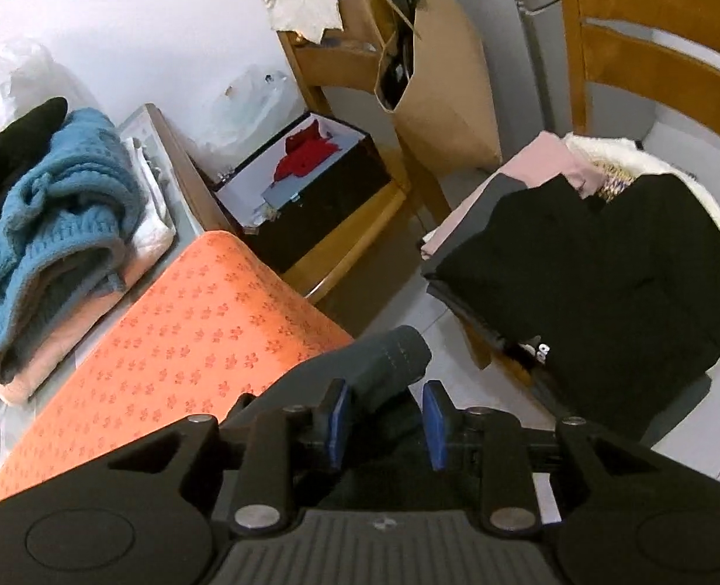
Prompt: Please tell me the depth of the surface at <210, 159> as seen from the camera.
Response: Close to 91.1 cm.

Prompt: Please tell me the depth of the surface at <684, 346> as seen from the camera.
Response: Close to 35.3 cm.

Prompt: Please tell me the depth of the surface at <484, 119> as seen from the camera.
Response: Close to 68.9 cm.

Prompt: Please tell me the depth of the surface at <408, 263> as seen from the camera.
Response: Close to 121.8 cm.

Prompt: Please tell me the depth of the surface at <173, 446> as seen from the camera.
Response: Close to 8.0 cm.

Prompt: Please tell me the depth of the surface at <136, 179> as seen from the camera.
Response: Close to 41.7 cm.

